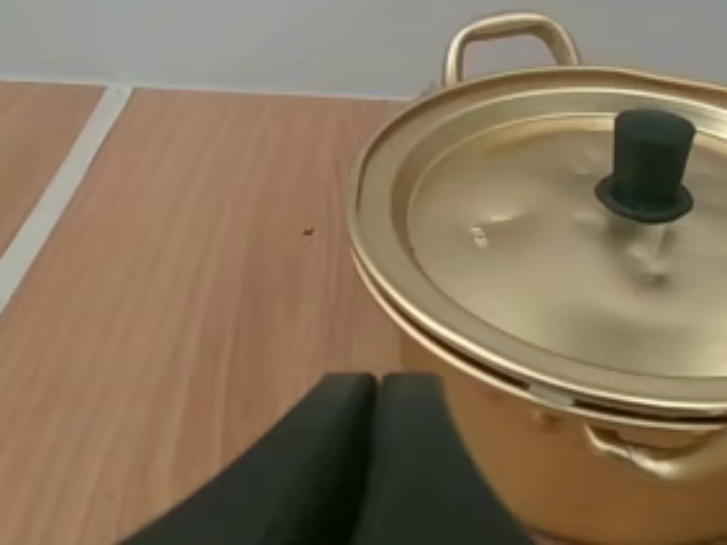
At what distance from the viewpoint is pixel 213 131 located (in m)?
0.465

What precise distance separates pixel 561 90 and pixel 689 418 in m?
0.152

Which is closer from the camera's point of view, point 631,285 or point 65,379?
point 631,285

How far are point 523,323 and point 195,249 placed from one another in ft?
0.591

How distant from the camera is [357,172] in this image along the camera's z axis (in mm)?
294

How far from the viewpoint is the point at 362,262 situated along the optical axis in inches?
10.34

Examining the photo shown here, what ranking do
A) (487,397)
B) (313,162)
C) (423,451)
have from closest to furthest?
(423,451), (487,397), (313,162)

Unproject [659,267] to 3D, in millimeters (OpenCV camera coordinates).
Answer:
(77, -1, 255)

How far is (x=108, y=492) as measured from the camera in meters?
0.298

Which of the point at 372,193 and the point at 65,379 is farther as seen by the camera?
the point at 65,379

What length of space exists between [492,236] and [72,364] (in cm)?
15.1

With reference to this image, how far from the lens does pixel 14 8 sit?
48.0 cm

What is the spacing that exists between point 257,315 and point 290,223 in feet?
0.187

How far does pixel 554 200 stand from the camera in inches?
10.99

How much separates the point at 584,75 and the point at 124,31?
0.242 metres

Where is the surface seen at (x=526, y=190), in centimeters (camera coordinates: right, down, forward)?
(4.7, -2.4, 28.5)

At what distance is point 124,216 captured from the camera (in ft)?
1.346

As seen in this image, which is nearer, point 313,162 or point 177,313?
point 177,313

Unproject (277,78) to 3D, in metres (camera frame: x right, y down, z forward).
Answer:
(-0.041, -0.095, 0.489)

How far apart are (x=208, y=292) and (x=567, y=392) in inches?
7.02

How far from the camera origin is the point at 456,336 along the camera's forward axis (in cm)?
23.8

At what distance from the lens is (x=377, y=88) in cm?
48.8

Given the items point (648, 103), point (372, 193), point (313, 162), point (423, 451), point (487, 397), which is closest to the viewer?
point (423, 451)
